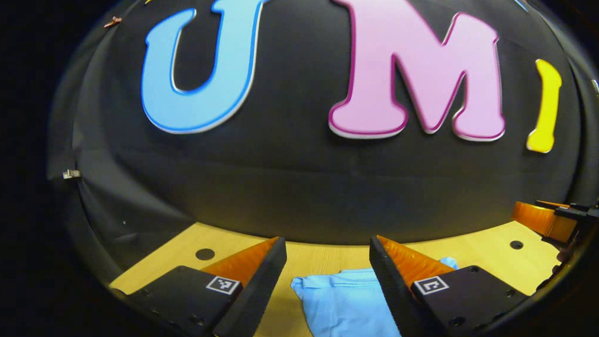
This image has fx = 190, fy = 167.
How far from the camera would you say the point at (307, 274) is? 14.1 in.
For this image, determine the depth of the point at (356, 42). 8.4 in.
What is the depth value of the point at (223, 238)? 18.8 in.
